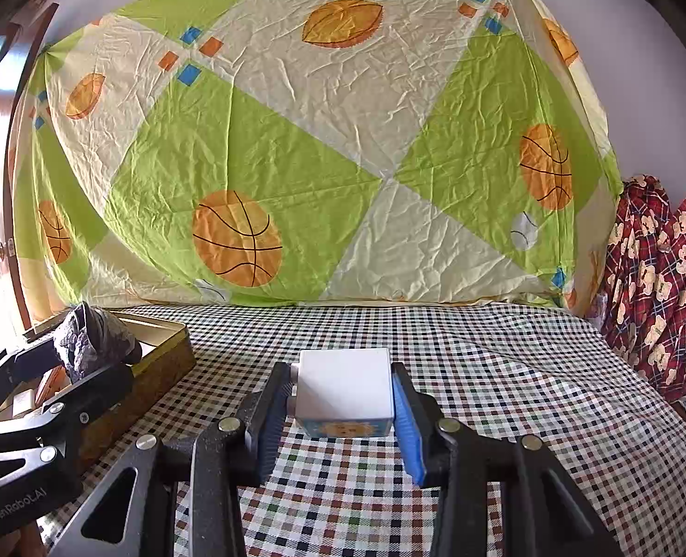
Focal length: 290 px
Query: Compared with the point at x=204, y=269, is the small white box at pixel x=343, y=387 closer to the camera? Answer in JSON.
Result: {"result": true}
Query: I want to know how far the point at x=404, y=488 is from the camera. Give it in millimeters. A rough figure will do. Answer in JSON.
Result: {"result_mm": 155}
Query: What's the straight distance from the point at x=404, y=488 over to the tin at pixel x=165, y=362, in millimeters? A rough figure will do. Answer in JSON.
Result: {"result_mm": 261}
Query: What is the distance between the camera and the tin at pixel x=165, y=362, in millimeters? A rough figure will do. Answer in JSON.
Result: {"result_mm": 254}
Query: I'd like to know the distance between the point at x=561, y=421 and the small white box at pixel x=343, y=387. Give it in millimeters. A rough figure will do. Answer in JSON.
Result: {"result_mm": 242}
